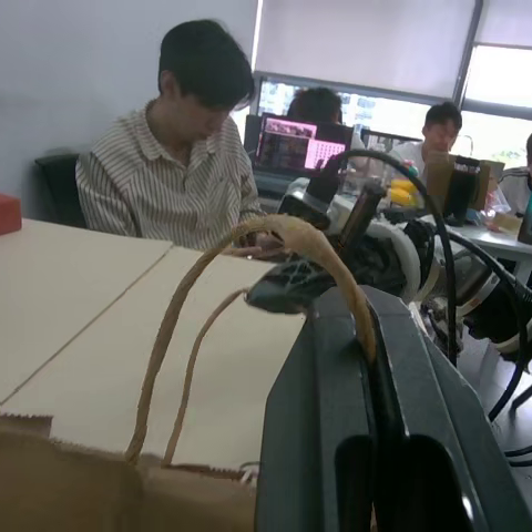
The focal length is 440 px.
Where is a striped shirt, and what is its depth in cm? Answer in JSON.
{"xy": [136, 191], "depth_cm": 97.9}
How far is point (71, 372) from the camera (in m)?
0.431
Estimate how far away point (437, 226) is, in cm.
32.9
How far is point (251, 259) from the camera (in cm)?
84.0
